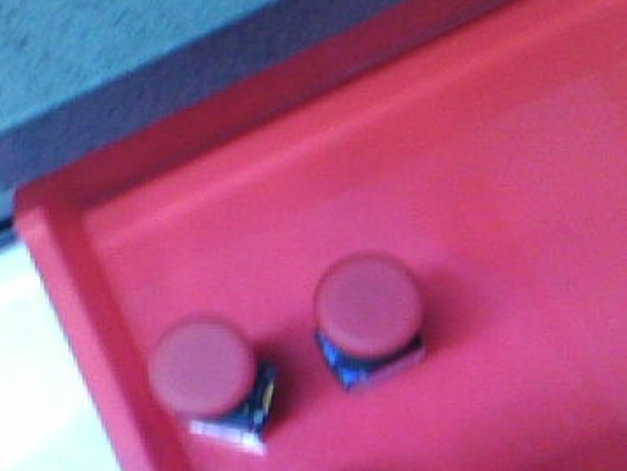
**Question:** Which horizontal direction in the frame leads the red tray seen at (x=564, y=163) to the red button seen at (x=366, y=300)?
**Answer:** left

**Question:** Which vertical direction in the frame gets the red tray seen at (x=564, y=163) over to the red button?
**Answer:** down

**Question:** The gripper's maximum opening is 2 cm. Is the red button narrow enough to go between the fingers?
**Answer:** Nope.

